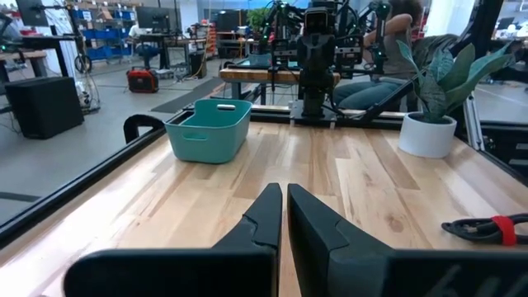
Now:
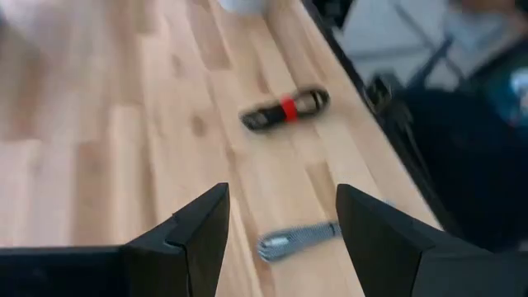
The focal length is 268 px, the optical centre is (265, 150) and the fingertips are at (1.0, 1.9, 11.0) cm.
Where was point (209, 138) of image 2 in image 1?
[406, 233]
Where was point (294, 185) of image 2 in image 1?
out of view
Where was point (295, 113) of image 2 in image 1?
[515, 237]
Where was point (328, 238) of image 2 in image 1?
out of view
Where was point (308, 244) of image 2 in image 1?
out of view
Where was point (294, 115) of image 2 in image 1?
[514, 239]
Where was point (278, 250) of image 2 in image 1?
out of view
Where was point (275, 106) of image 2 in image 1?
[482, 221]
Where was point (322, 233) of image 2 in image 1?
out of view
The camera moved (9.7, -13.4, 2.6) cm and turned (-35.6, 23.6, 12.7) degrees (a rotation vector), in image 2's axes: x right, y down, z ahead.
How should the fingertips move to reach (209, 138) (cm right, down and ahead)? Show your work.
In image 1: (406, 233)
Lens distortion: small
Corrected for the turn = (406, 233) rotated by (35.6, -23.6, -12.7) degrees = (279, 41)
Disparity in y = 41 − 138 = -97 px
Pixels from centre = 41 − 150 = -109 px
Depth = (focal length × move down − pixels from centre × move ahead) / disparity = (268 × (-13.4) − (-109) × 2.6) / (-97) = (-3591.2 − (-283.4)) / (-97) = -3307.8 / (-97) = 34.1 cm
Right of the camera = (x − centre x) × depth / focal length = (209 − 265) × 34.1 / 268 = -7.1 cm
Down from the camera = (y − centre y) × depth / focal length = (138 − 150) × 34.1 / 268 = -1.5 cm
From the fingertips = (right, down, depth) − fingertips = (-7.1, -1.5, 34.1) − (1.0, 1.9, 11.0) = (-8.1, -3.4, 23.1) cm
Between the fingers? no
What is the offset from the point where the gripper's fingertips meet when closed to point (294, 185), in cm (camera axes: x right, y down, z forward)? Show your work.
In image 1: out of view, so can't triangulate
Estimated depth ≈ 32.7 cm
Right of the camera = (x − centre x) × depth / focal length = (294 − 265) × 32.7 / 268 = 3.5 cm
Down from the camera = (y − centre y) × depth / focal length = (185 − 150) × 32.7 / 268 = 4.3 cm
From the fingertips = (right, down, depth) − fingertips = (3.5, 4.3, 32.7) − (1.0, 1.9, 11.0) = (2.5, 2.4, 21.7) cm
Between the fingers? no
